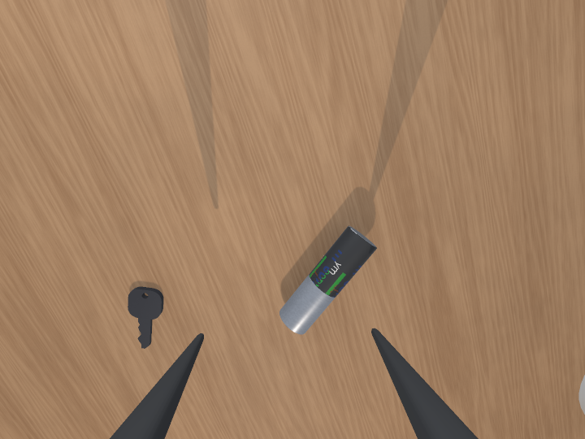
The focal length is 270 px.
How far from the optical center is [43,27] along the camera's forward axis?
0.460 ft

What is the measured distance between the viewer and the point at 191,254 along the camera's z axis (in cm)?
17.3

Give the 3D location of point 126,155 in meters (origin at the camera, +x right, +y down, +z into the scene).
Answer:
(-0.095, -0.036, 0.157)

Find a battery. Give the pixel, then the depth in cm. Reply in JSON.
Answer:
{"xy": [327, 280], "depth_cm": 15.8}

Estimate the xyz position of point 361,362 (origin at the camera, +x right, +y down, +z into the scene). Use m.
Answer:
(0.049, 0.103, 0.197)

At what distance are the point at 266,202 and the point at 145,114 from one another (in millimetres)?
83

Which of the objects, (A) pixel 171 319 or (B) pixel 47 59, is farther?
(A) pixel 171 319

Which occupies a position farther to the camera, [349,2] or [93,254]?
[93,254]

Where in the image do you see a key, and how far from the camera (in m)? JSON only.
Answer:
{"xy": [145, 310], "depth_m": 0.178}

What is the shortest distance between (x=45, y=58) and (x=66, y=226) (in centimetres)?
9.2

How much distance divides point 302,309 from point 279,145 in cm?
9.6

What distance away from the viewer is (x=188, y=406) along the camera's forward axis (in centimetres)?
20.2

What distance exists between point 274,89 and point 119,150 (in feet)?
0.310

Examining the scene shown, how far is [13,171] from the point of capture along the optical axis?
0.157 metres

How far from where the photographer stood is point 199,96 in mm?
150

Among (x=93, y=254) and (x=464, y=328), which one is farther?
(x=464, y=328)

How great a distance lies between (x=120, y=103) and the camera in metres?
0.150

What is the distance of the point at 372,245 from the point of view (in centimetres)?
15.3

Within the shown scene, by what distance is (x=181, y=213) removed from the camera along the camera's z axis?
0.545ft
